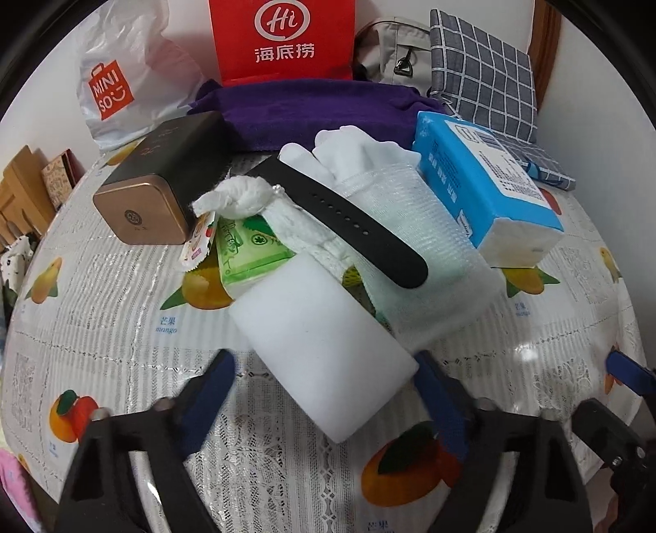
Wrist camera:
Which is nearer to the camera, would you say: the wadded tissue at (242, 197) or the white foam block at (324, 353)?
white foam block

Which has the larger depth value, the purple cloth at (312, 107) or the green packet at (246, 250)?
purple cloth

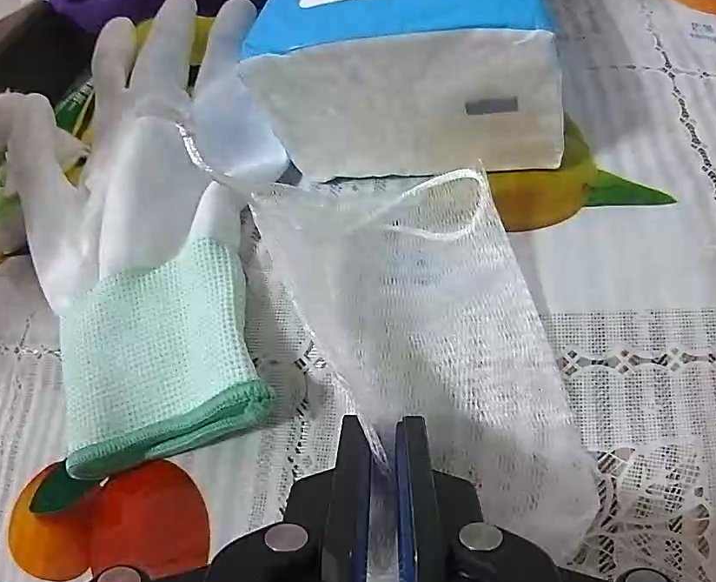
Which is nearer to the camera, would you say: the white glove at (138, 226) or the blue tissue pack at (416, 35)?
blue tissue pack

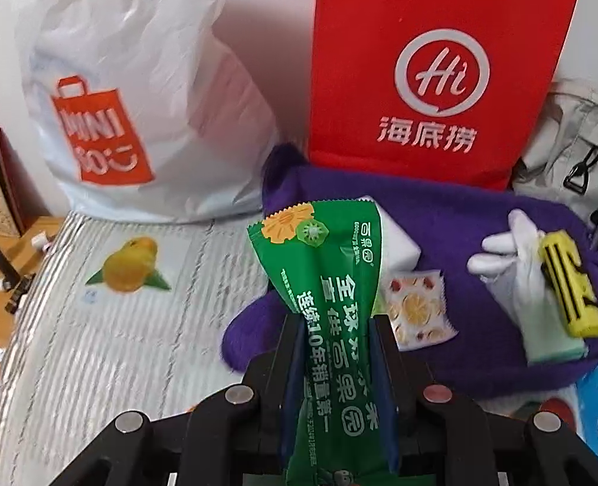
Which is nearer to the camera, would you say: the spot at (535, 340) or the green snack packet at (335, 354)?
green snack packet at (335, 354)

